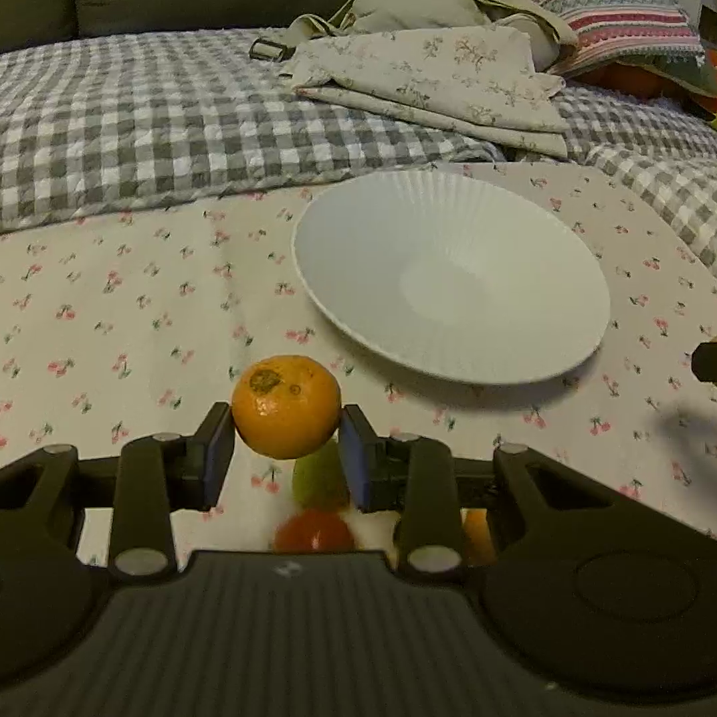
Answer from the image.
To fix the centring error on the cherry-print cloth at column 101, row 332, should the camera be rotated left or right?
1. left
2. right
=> 1
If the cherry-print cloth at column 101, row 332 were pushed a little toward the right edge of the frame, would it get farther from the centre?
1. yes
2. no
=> 2
